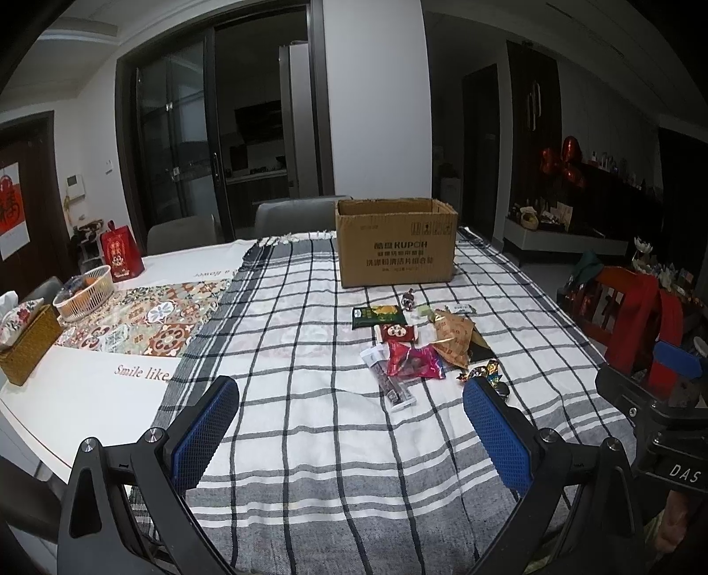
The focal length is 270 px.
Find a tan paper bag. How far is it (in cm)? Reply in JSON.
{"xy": [452, 338], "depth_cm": 34.3}
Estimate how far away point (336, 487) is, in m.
0.220
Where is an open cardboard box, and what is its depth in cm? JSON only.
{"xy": [395, 243], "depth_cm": 49.9}
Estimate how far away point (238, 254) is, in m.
0.775
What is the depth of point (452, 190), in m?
3.340
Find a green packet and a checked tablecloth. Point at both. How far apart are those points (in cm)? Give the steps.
Green packet: at (379, 315), depth ≈ 44.9 cm
Checked tablecloth: at (309, 419), depth ≈ 29.4 cm
Difference across the image ≈ 14.9 cm
Depth difference = 44.9 − 29.4 = 15.5 cm
Distance = √(difference across the image² + depth difference²) = √(14.9² + 15.5²) = 21.5 cm
